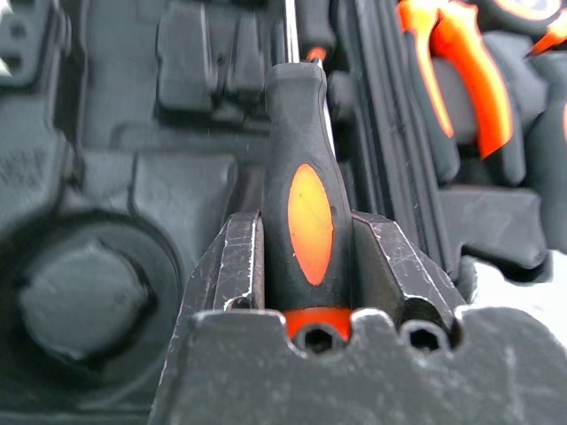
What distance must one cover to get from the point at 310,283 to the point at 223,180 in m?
0.059

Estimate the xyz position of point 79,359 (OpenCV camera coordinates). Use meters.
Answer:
(-0.057, 0.043, 0.100)

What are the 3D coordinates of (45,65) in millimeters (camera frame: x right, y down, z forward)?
(-81, -50, 121)

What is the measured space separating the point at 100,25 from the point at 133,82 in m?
0.034

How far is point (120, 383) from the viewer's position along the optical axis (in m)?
0.098

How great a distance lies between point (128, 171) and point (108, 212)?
0.056 ft

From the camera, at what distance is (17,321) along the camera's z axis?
100 millimetres

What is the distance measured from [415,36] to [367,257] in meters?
0.138

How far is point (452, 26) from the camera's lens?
17.7 centimetres

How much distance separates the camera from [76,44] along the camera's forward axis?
0.459 ft

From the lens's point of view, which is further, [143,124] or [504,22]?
[504,22]

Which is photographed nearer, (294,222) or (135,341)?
(294,222)

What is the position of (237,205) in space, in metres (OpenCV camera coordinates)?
(-0.016, -0.001, 0.132)

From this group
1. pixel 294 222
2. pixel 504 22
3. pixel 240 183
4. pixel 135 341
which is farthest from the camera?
pixel 504 22

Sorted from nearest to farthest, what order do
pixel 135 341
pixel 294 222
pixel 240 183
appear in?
1. pixel 294 222
2. pixel 135 341
3. pixel 240 183

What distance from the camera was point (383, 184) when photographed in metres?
0.135

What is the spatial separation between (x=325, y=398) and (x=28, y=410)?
8.7 centimetres

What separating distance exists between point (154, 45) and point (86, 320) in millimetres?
119

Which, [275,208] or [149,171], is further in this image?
[149,171]

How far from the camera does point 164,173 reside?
119mm

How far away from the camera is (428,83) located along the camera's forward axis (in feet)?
0.511

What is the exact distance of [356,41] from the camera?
15.9 centimetres

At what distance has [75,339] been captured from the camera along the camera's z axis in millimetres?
101
